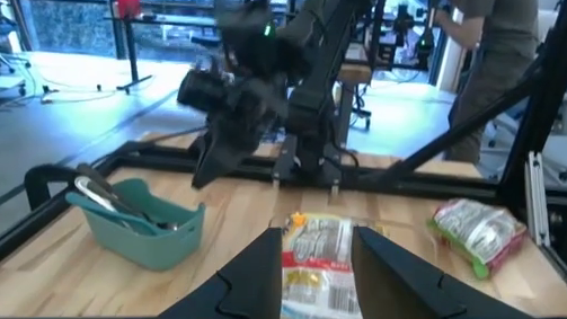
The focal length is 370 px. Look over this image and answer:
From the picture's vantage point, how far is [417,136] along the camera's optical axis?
3.126 m

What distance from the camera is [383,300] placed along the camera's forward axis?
79 millimetres

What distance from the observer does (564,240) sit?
0.628m

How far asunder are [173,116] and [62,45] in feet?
8.056

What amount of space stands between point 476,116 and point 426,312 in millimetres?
615

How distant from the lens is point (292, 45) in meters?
0.484

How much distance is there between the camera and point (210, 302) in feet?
0.199

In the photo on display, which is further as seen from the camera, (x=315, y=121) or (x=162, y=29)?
(x=162, y=29)

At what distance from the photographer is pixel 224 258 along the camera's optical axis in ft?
1.571

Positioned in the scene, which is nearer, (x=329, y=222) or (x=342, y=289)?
(x=342, y=289)

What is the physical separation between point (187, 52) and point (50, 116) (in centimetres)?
182.9

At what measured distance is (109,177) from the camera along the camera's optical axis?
2.163ft

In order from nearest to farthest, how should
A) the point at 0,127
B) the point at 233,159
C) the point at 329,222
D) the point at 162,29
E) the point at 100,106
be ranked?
the point at 329,222 → the point at 233,159 → the point at 0,127 → the point at 100,106 → the point at 162,29

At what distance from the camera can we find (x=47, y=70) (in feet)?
15.172

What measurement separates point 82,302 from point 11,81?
179.34 inches

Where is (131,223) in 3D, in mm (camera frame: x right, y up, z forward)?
(-199, -84, 475)

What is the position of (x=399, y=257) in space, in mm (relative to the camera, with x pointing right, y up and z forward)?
(26, -22, 81)
